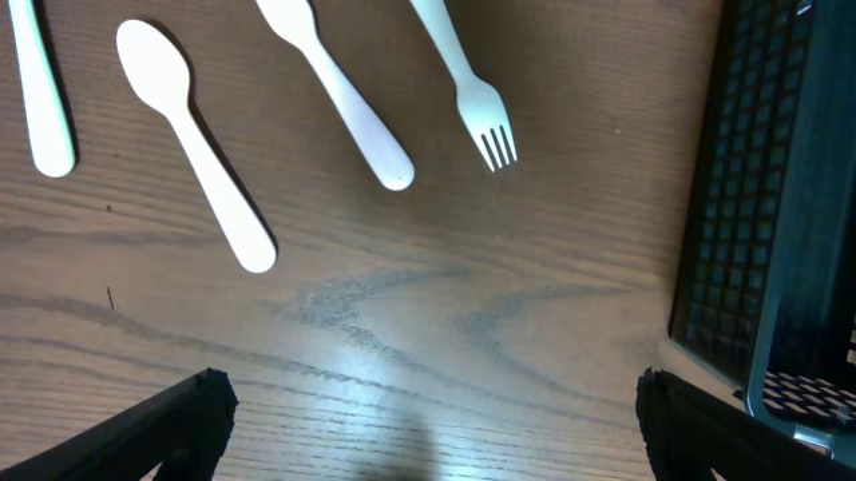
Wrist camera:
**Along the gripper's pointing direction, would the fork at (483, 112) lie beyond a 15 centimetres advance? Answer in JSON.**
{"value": true}

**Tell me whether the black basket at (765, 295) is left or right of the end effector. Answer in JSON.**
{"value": "right"}

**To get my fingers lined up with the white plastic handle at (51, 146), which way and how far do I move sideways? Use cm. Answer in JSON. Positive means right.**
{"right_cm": -22.3}

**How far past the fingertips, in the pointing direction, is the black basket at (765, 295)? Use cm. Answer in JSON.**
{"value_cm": 9.4}

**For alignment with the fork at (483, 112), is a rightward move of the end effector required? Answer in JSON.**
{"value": true}

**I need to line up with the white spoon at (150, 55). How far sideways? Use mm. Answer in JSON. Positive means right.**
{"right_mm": -167}

